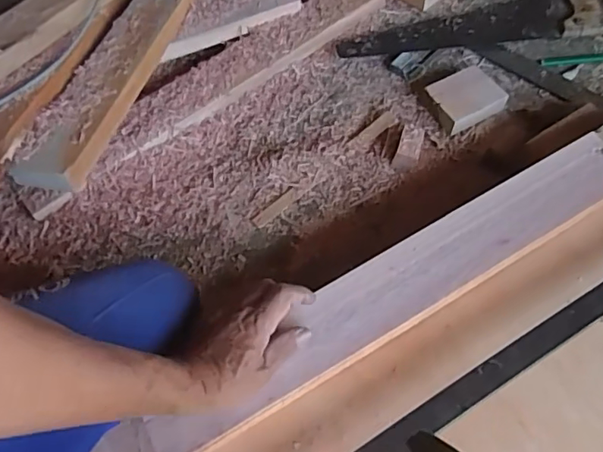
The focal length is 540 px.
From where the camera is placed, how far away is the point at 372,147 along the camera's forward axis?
746 mm

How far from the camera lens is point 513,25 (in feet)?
2.820

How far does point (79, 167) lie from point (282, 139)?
27.6 cm

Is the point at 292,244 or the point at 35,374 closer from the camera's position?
the point at 35,374

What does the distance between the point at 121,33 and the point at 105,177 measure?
0.213 m

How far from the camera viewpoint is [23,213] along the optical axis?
72.2 centimetres

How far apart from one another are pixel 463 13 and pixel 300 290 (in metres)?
0.637

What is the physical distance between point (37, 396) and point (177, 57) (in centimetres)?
61.6

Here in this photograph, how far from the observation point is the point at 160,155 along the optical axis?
770mm

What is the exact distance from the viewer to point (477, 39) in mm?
845

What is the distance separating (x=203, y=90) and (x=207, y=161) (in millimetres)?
112

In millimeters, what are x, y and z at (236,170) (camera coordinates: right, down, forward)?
(-90, -78, 758)

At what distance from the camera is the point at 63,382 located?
367 mm

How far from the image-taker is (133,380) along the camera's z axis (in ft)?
1.380

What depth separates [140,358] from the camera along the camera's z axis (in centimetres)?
43.5

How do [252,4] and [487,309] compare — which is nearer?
[487,309]

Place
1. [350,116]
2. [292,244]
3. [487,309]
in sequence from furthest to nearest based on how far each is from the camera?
[350,116]
[292,244]
[487,309]

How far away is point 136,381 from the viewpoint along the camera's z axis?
0.422 m

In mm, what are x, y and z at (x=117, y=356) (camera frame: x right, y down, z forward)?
(-138, 98, 419)

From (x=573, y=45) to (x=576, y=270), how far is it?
0.437 m

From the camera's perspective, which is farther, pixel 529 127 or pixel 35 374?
pixel 529 127

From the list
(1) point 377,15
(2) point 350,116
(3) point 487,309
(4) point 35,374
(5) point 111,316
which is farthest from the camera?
(1) point 377,15

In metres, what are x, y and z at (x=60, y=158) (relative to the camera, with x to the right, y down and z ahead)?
(-0.278, -0.079, 0.636)
